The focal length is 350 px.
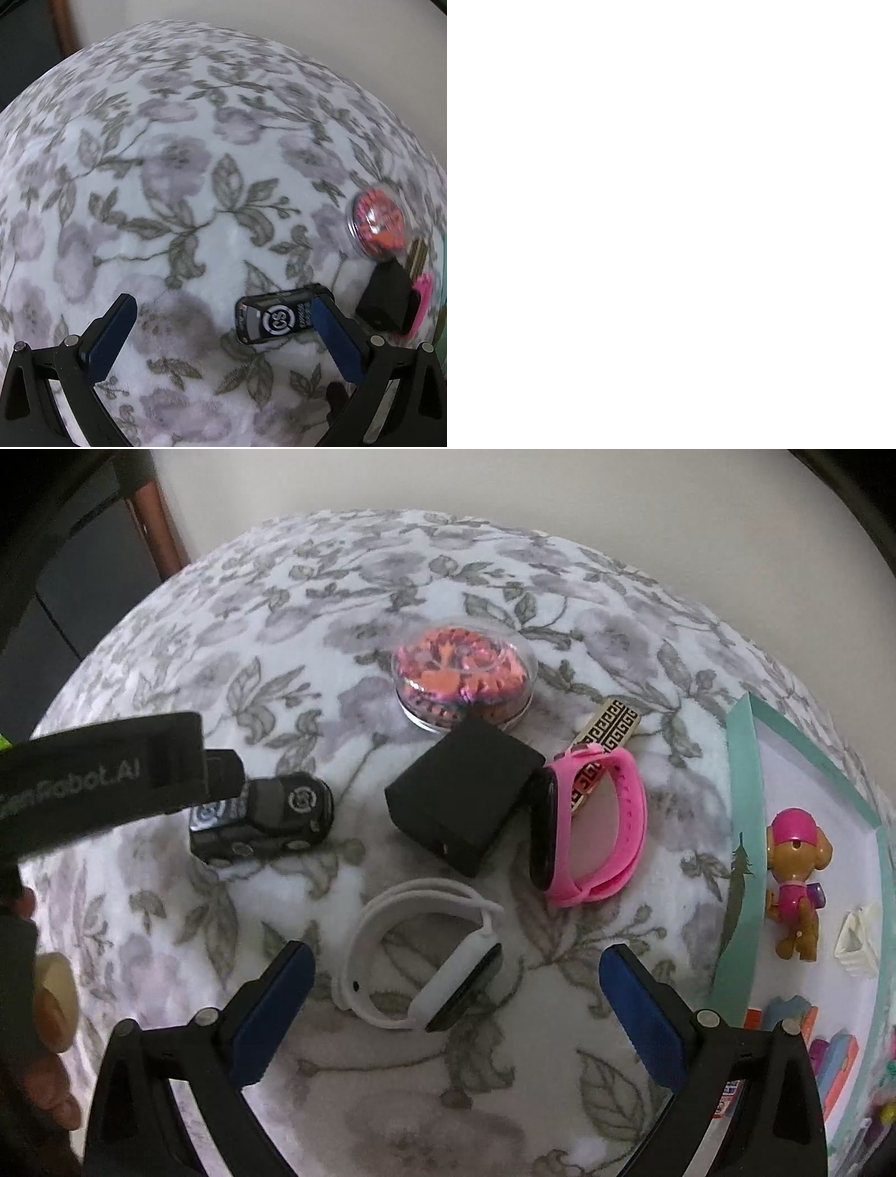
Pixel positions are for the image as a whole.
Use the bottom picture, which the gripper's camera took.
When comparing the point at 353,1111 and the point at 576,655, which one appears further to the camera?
the point at 576,655

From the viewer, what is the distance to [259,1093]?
0.329 ft

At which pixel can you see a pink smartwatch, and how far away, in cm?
(599, 830), 14.3 cm

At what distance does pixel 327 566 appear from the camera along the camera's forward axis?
23.7 cm

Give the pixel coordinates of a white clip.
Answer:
(857, 943)

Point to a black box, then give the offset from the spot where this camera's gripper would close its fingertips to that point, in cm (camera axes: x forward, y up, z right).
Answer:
[463, 797], offset (-1.2, 5.2, 0.2)

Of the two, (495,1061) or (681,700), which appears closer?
(495,1061)

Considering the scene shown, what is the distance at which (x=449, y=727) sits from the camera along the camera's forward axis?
0.146 m

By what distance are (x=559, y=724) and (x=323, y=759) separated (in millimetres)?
119

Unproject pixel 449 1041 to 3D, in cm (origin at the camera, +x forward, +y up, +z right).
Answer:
(11.4, -7.4, -0.2)

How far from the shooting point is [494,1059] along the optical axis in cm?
11.1

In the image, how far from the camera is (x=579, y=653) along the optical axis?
185mm

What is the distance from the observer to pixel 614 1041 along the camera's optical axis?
0.367 ft

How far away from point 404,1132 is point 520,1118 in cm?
4.6

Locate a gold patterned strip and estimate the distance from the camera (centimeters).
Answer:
(610, 724), 14.7 centimeters

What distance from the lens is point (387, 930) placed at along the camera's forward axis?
0.418 feet

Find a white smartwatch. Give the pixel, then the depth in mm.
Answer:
(424, 963), 124 mm

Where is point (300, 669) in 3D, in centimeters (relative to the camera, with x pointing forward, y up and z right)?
(17.9, 10.8, -9.5)

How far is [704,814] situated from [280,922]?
21.1cm

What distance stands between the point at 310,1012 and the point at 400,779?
97 millimetres

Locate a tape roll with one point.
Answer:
(54, 998)

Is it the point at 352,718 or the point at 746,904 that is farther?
the point at 352,718

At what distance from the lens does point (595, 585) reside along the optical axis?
8.76 inches
